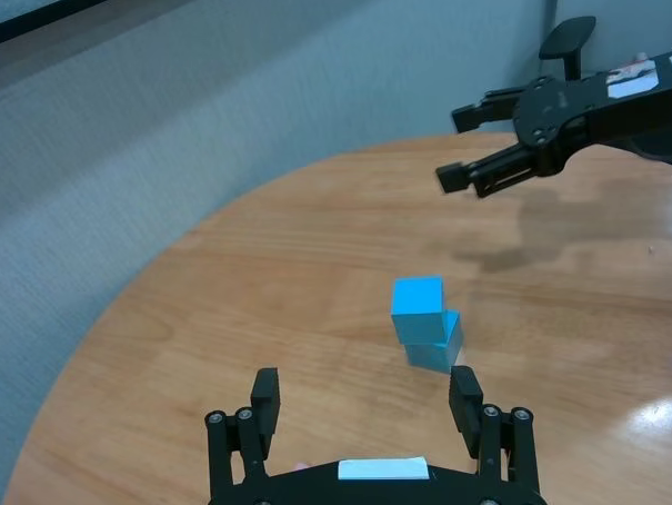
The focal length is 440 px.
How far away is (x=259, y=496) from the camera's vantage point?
0.322ft

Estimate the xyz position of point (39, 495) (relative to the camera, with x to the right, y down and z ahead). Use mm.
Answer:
(-210, 172, 304)

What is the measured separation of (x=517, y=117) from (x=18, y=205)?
422 millimetres

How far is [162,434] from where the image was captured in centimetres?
31.5

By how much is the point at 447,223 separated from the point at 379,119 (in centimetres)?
40.3

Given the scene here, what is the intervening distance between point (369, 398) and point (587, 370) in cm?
13.7

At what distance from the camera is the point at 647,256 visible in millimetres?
314

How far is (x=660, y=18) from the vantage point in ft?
3.40

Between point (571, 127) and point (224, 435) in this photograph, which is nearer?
point (224, 435)

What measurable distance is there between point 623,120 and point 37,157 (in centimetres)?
46.1

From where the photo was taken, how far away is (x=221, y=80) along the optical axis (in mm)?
513

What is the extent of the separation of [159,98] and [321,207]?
0.21 metres

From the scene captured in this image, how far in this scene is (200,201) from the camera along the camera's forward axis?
1.739ft

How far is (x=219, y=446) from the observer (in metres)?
0.13

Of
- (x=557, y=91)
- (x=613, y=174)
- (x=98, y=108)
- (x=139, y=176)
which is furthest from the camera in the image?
(x=139, y=176)

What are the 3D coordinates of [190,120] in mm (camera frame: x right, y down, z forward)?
(-165, -149, 496)

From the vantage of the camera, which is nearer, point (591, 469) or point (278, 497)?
point (278, 497)

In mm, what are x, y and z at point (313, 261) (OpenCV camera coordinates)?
(-21, 9, 415)

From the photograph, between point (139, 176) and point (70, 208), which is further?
point (139, 176)

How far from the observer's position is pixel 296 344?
34.4 centimetres

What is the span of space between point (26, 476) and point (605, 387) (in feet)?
1.33

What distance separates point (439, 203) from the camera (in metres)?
0.43

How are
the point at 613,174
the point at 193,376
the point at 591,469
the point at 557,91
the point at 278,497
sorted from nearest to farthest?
the point at 278,497 → the point at 591,469 → the point at 557,91 → the point at 193,376 → the point at 613,174
